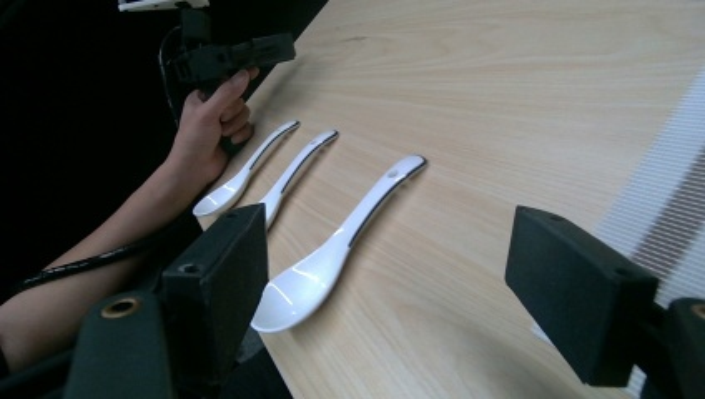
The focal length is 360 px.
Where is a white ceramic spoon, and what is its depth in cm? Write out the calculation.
Location: (216, 203)
Opposite edges: (202, 215), (298, 124)
Apparent size = √((298 - 202)² + (215 - 124)²) = 132 px
Actual size ≈ 12.7 cm
Depth = focal length · actual size / apparent size = 360 · 12.7 / 132 = 34.6 cm
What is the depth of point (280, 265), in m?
0.251
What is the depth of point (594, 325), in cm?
6.8
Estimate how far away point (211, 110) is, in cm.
37.6
